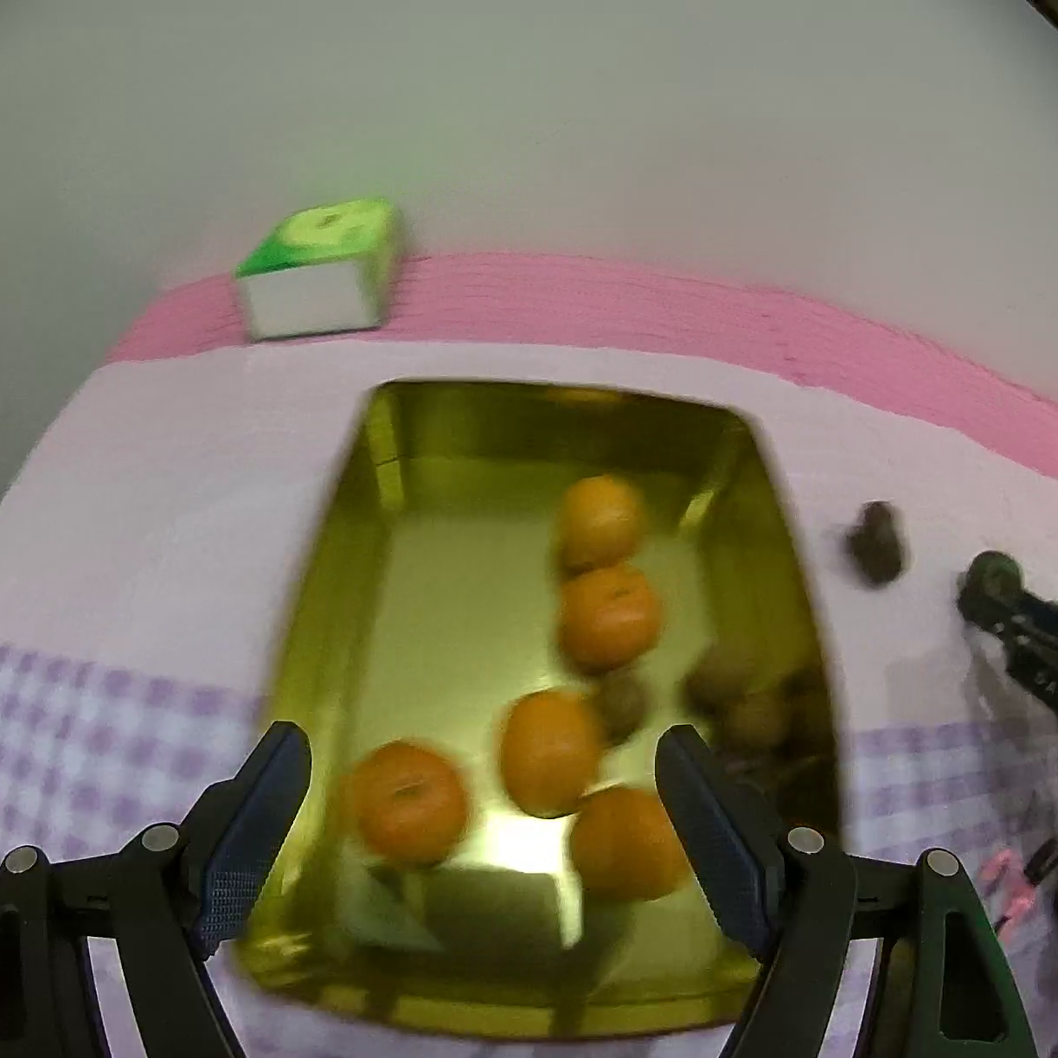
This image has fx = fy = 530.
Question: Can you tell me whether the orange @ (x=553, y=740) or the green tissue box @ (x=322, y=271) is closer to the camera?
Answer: orange

